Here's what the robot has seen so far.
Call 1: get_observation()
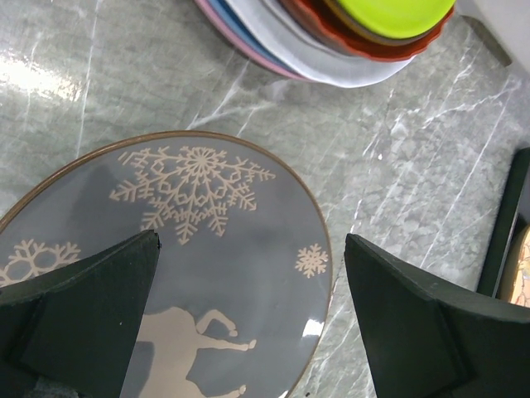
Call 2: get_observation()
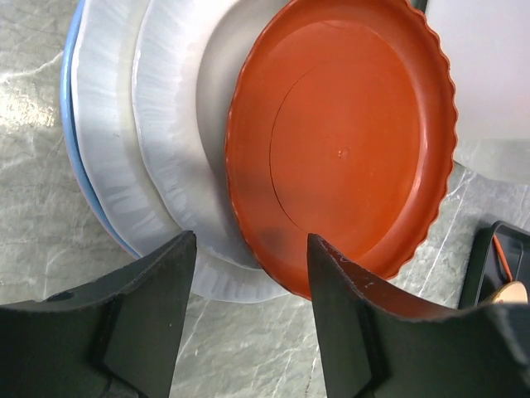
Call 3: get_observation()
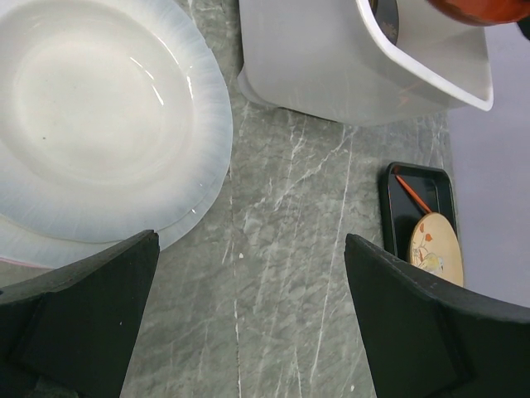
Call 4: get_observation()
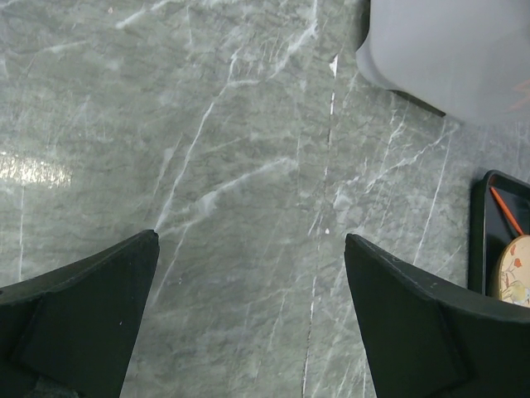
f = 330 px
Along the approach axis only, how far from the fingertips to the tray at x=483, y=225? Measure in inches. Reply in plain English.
6.6 inches in the pointing direction.

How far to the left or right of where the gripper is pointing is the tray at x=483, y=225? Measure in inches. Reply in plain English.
That's 11.6 inches right.

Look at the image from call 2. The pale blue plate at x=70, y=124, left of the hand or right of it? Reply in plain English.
The answer is left.

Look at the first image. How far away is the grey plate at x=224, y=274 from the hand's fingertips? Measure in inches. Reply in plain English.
Distance is 2.8 inches.

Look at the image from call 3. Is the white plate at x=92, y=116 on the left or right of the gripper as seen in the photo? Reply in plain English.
Left, no doubt.

